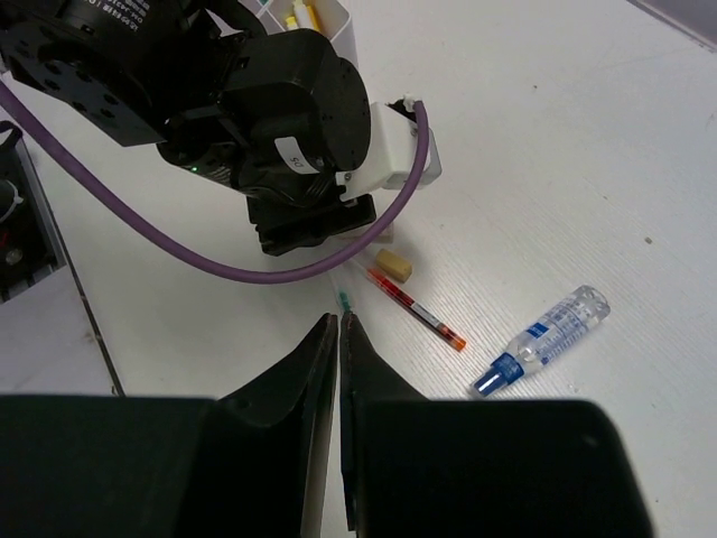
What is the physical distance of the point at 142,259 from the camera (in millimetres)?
467

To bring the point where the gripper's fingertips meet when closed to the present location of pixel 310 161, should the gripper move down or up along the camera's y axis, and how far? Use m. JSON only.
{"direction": "up", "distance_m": 0.075}

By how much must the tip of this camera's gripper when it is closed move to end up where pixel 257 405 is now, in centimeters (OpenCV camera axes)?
(-1.1, 0.6, -7.5)

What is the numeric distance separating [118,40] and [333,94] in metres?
0.09

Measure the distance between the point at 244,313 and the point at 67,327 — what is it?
189 mm

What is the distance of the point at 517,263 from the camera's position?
1.336ft

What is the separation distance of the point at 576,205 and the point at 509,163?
0.08 metres

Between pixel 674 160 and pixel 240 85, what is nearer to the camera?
pixel 240 85

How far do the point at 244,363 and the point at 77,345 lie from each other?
17.8 centimetres

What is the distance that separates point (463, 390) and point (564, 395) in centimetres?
8.1

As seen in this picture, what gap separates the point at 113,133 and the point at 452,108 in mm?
366

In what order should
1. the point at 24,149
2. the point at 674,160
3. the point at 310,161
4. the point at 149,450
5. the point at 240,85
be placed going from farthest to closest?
1. the point at 24,149
2. the point at 674,160
3. the point at 310,161
4. the point at 240,85
5. the point at 149,450

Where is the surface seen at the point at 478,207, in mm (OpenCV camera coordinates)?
(119, -67, 435)

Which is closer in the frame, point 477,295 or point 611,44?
point 477,295

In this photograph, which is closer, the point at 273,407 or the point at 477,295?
the point at 273,407

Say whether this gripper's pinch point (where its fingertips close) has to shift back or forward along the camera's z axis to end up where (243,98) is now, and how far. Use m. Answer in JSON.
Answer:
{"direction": "forward", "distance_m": 0.059}

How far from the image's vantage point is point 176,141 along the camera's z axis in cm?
23.5

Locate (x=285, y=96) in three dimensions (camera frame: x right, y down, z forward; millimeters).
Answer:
(-34, -82, 200)

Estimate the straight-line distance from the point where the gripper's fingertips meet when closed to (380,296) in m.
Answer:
0.27

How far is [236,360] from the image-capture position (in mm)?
408

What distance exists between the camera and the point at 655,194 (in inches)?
16.34

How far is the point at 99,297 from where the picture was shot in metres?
0.46

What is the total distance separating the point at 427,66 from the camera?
0.52 meters

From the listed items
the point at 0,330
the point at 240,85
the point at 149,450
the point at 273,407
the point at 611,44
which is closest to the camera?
the point at 149,450

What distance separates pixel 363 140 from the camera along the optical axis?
24.1 centimetres

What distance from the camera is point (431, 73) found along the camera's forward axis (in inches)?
20.12

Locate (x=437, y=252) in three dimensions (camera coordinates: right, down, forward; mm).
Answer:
(75, -22, 422)
